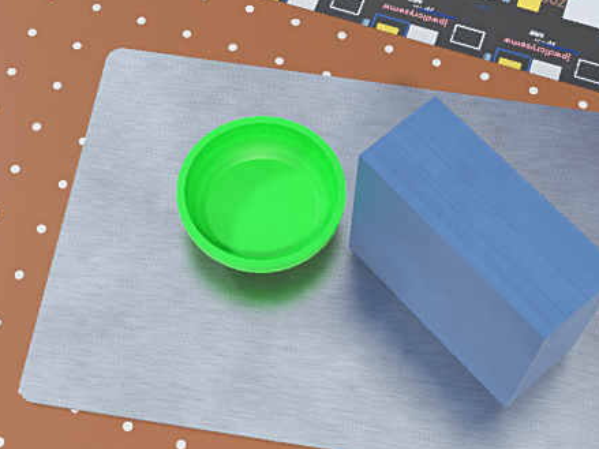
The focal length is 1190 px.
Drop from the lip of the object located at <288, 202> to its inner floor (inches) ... 1.0 in
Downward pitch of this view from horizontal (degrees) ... 64 deg
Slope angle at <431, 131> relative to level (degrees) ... 0 deg
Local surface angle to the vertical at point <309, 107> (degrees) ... 90 deg
